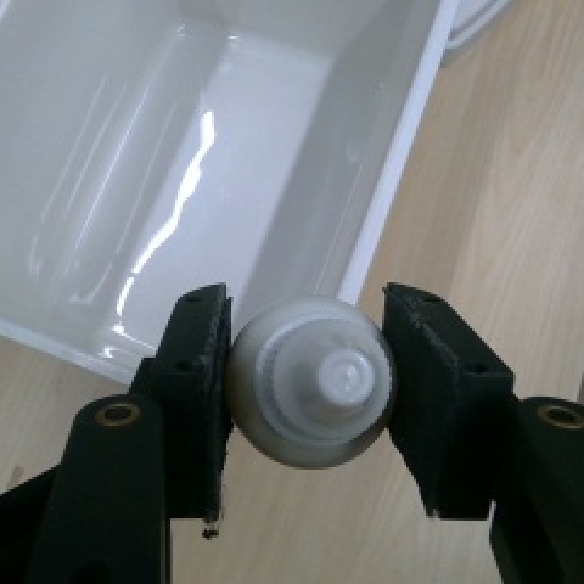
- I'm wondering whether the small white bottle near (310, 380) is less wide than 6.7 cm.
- yes
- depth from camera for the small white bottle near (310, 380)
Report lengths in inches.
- Estimated at 3.2 in.
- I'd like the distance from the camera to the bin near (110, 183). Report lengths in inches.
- Around 13.3 in.
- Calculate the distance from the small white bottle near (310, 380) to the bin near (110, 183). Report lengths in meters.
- 0.290 m
